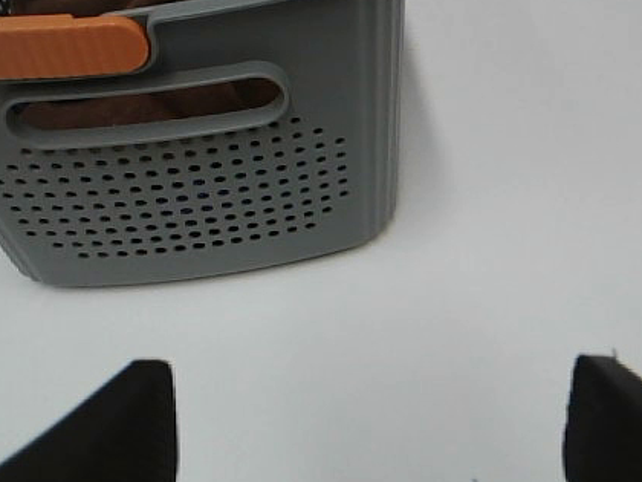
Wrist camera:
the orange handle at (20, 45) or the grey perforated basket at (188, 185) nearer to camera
The orange handle

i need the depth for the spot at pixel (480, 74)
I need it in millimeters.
Approx. 549 millimeters

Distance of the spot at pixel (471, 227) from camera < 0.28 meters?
No

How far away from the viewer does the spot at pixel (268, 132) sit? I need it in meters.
Approx. 0.357 meters

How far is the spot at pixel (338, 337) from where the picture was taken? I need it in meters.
Approx. 0.420 meters

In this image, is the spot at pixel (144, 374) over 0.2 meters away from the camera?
No

